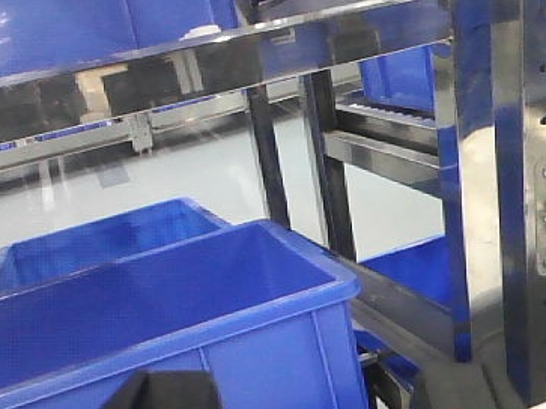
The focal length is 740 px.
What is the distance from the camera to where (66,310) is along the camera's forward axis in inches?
35.57

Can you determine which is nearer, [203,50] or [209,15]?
[203,50]

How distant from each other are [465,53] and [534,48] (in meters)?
0.090

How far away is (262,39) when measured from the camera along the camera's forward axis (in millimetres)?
539

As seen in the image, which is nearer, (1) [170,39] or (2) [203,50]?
(2) [203,50]

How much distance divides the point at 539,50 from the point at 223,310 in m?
0.502

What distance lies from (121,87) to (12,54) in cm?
43.1

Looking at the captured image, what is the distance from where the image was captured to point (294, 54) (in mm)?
551

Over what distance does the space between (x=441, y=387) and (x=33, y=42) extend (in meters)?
0.867

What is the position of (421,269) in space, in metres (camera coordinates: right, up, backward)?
(0.351, -0.155, -1.746)

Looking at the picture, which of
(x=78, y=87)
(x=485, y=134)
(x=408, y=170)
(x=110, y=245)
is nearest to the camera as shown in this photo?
(x=78, y=87)

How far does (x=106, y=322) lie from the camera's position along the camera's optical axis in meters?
0.916

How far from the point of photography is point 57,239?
4.345 feet

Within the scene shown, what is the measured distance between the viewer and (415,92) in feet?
4.227

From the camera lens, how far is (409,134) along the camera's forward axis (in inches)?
42.22

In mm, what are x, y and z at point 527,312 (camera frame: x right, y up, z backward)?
(258, -109, -745)

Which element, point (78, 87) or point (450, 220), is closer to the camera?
point (78, 87)

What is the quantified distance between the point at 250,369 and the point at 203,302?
12.55 inches

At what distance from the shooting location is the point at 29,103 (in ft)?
1.636

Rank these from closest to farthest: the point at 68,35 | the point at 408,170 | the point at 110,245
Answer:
1. the point at 68,35
2. the point at 408,170
3. the point at 110,245

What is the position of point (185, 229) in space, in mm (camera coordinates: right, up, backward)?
(-152, -43, -1299)

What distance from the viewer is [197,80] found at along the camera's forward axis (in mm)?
532

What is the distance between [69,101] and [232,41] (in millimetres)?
118
